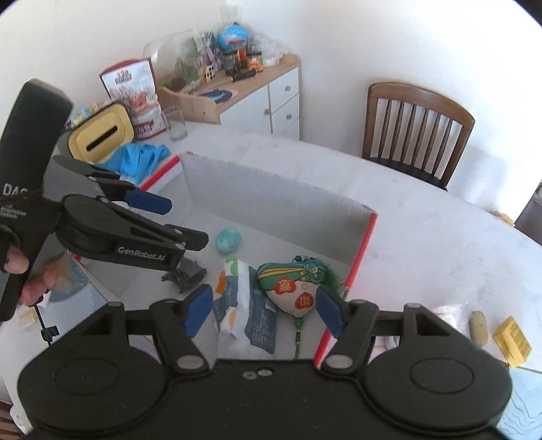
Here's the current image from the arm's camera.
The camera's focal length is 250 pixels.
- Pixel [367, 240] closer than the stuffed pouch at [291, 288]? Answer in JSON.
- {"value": true}
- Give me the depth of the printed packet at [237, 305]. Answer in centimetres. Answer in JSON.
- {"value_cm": 24}
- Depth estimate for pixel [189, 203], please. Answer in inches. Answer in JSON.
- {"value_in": 16}
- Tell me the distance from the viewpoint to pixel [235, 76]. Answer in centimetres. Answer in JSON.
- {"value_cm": 77}
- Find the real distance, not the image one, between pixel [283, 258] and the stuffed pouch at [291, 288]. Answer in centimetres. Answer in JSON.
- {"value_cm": 8}
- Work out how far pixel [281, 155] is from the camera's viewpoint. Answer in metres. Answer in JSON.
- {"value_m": 0.49}
